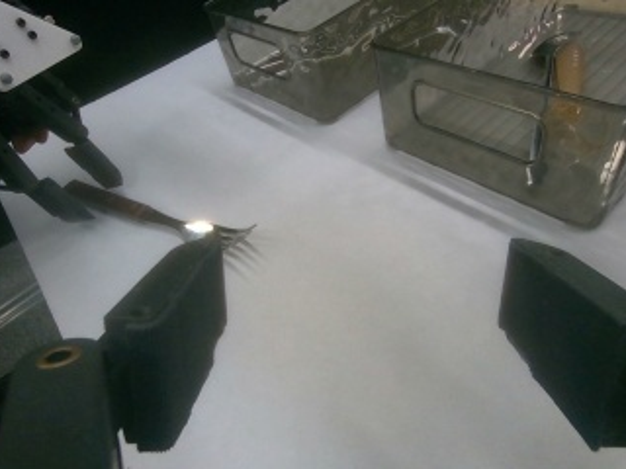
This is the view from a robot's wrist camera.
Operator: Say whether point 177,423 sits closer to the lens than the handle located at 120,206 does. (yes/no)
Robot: yes
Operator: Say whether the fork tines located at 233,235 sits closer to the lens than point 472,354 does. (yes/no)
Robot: no
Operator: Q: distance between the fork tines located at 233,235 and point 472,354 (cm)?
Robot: 16.3 centimeters
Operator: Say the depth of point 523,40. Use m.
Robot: 0.368 meters
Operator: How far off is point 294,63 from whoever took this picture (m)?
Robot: 0.325 meters
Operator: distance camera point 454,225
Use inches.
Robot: 9.7 inches
